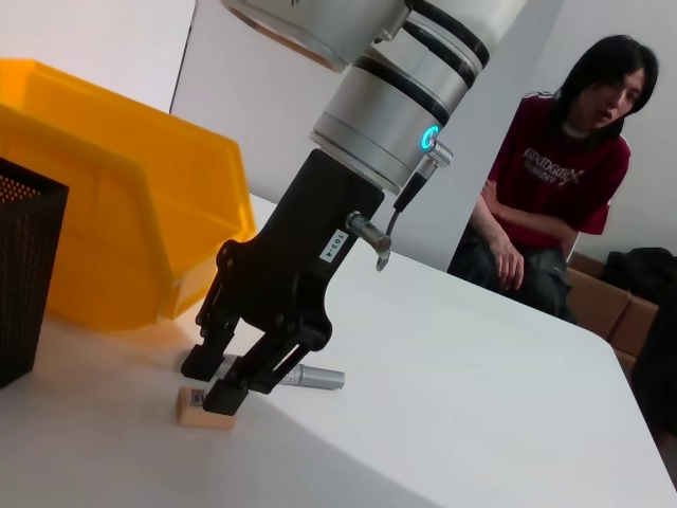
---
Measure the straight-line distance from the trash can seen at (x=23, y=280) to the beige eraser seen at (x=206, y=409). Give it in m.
around 0.116 meters
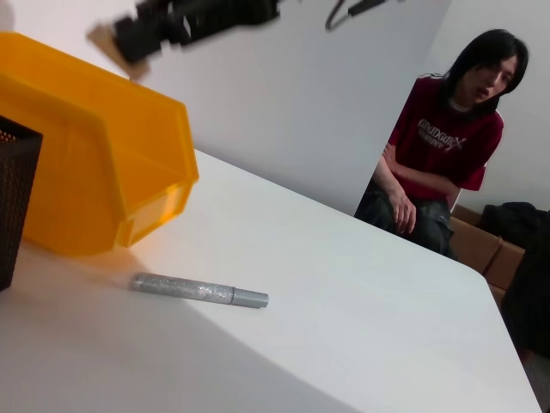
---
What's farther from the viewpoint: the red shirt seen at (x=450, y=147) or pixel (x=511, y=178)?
pixel (x=511, y=178)
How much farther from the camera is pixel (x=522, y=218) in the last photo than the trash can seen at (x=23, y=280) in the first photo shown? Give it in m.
2.334 meters
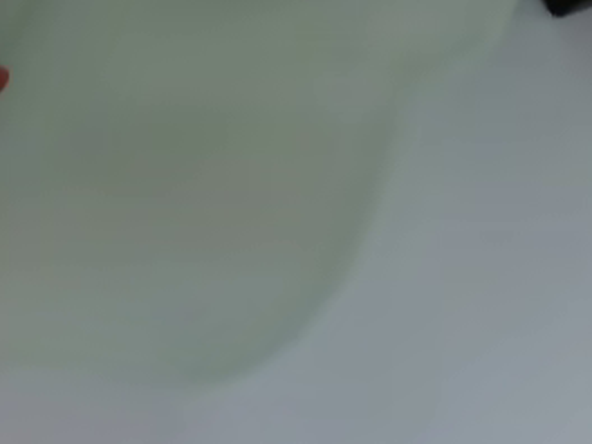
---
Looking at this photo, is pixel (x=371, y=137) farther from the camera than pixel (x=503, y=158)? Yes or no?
no
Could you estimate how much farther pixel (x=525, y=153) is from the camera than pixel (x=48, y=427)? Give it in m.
around 0.055 meters
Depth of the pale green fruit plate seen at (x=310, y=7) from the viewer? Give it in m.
around 0.224 meters
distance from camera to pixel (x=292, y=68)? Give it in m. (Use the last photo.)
around 0.218 meters
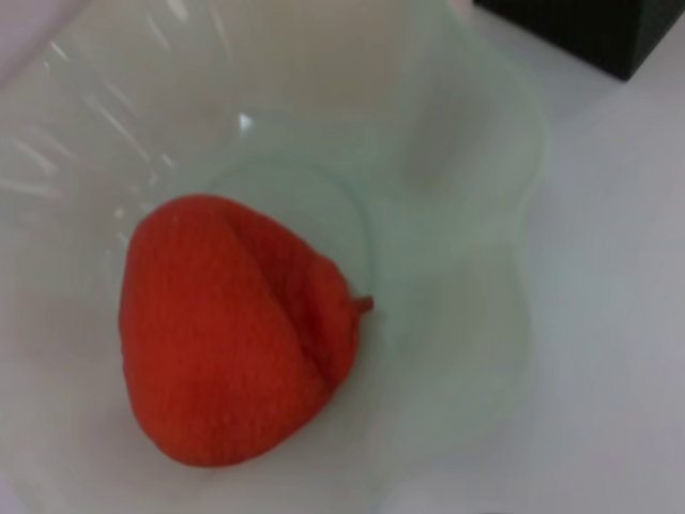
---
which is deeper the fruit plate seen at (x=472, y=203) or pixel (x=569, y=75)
pixel (x=569, y=75)
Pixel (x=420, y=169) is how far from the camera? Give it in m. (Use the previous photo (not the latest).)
around 0.264 meters
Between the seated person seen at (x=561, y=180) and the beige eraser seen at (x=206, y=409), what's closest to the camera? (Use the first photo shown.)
the beige eraser
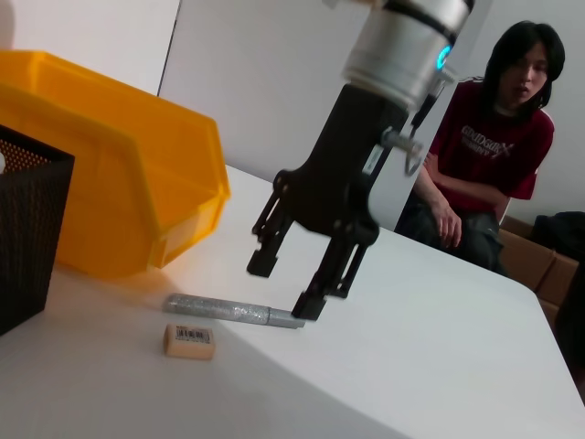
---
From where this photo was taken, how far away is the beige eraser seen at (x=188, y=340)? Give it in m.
around 0.371 meters
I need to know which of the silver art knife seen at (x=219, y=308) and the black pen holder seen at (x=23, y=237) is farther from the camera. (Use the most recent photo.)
the silver art knife
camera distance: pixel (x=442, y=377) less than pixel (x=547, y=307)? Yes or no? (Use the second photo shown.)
yes
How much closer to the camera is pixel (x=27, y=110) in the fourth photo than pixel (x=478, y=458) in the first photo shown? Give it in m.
0.175 meters
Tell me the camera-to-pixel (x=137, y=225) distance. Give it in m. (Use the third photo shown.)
around 0.208 meters
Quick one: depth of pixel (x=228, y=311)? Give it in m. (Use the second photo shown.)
around 0.421 meters
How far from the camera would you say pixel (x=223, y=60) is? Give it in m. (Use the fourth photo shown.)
around 0.264 meters
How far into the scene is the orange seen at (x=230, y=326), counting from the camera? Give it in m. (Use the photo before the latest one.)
around 0.189 meters
